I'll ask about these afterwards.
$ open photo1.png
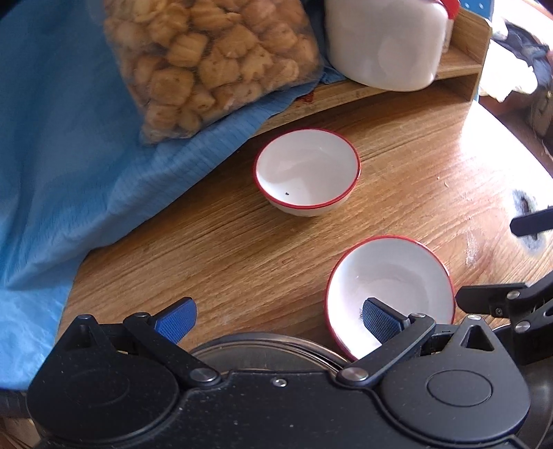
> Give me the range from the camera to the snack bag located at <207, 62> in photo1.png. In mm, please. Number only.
141
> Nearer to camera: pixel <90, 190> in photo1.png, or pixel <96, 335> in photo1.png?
pixel <96, 335> in photo1.png
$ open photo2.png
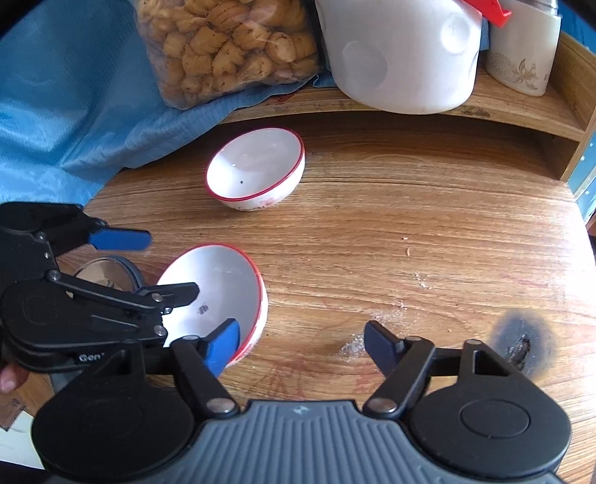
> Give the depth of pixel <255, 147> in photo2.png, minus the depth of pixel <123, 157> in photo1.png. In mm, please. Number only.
46
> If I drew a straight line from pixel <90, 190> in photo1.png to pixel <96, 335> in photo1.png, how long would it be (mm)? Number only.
187
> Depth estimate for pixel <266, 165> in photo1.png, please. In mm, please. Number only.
222
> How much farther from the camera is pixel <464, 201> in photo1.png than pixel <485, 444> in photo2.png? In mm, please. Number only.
169
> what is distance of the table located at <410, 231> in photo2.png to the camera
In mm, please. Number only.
197
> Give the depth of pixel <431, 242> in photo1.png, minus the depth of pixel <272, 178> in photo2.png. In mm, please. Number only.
-48
